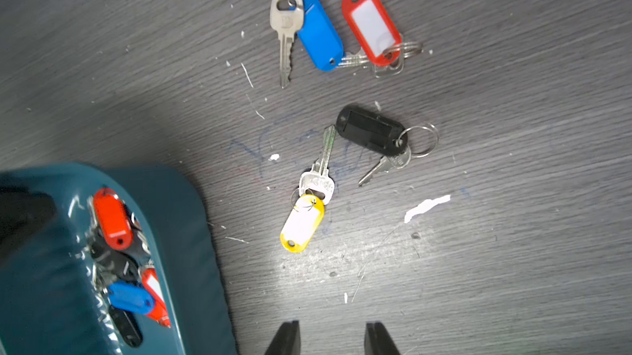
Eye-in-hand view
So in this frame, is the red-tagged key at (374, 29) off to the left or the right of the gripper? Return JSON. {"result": "right"}
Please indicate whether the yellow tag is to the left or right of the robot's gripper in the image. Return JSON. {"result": "left"}
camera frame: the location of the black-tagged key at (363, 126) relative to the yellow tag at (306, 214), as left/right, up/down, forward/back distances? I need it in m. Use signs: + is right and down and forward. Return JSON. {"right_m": 0.040, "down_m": -0.057, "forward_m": -0.021}
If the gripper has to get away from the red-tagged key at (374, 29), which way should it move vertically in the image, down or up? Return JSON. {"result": "down"}
